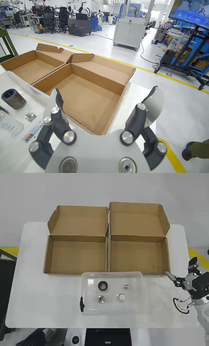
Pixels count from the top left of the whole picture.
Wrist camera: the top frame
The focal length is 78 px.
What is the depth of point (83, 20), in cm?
287.9
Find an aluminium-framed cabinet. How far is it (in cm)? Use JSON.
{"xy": [128, 31], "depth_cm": 222.4}
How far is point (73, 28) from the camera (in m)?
3.130
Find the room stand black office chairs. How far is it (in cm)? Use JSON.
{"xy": [49, 18], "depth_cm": 319.6}
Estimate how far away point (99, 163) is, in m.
0.045
